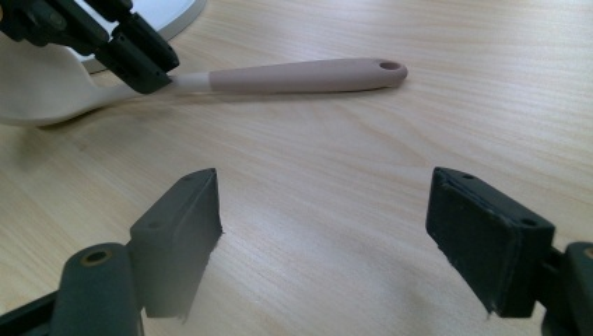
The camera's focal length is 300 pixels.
[request] A crop window is centered on the ladle handle seen at (x=343, y=74). To re-center it on the spoon seen at (x=51, y=91), which way should it slide, left or right?
[reply] Left
[request] If something were placed exactly halfway between the ladle handle seen at (x=343, y=74) and the spoon seen at (x=51, y=91), would it appear to the right of the ladle handle seen at (x=343, y=74)?
[reply] No
